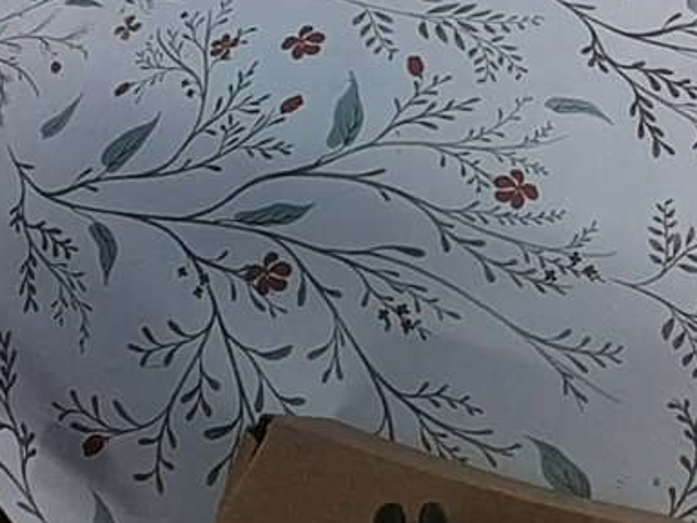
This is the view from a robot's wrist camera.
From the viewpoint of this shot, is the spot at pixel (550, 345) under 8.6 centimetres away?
No

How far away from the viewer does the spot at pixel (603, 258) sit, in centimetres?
Depth: 18.8 centimetres.

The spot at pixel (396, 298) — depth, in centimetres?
Its depth is about 20.0 centimetres.

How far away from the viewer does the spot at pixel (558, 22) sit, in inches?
Looks like 8.5 inches.

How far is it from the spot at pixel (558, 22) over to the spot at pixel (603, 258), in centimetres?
It comes to 9.6 centimetres.

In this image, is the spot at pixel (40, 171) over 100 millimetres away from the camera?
Yes

